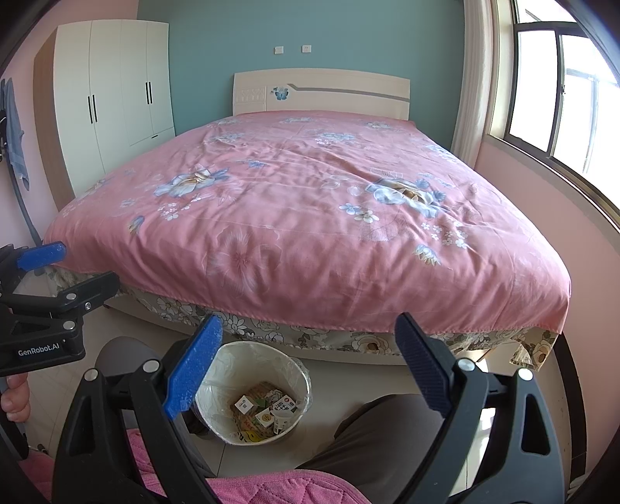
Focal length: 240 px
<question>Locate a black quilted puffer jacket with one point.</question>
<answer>I don't see the black quilted puffer jacket anywhere in the frame.</answer>
